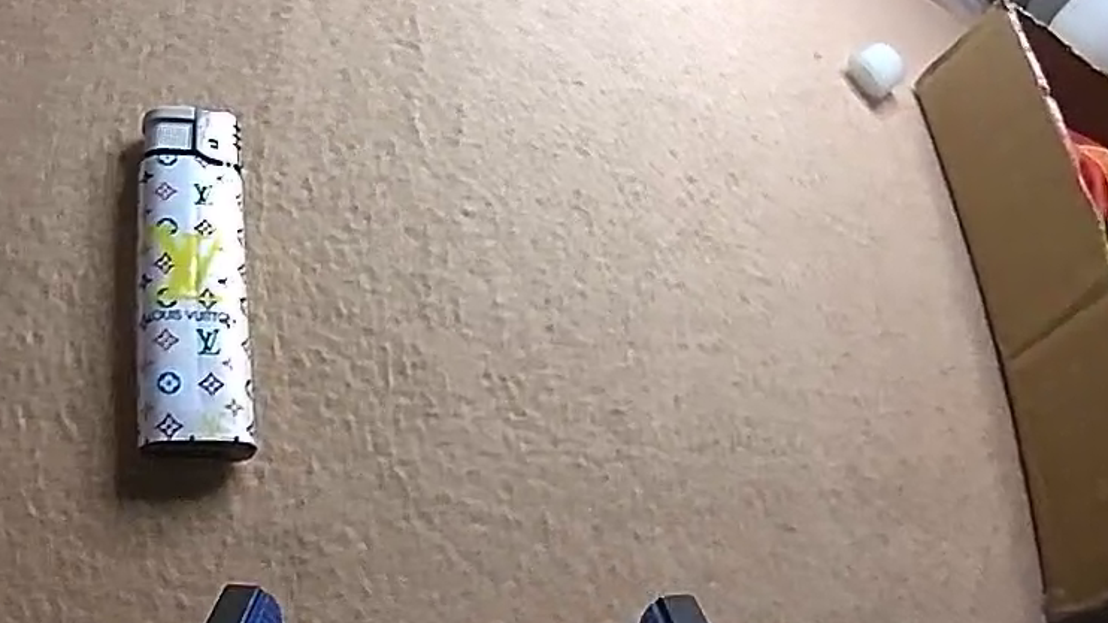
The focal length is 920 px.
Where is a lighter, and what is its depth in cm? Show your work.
Position in the image: (193, 290)
Edge pixels: (135, 288), (245, 283)
Span in the image = √((245 − 135)² + (288 − 283)²) = 110 px
Actual span ≈ 2.3 cm
Depth = focal length × actual span ÷ span in the image = 920 × 2.3 ÷ 110 = 19.2 cm
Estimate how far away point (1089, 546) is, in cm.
25.7
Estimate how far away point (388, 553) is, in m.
0.187
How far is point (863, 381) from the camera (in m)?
0.275
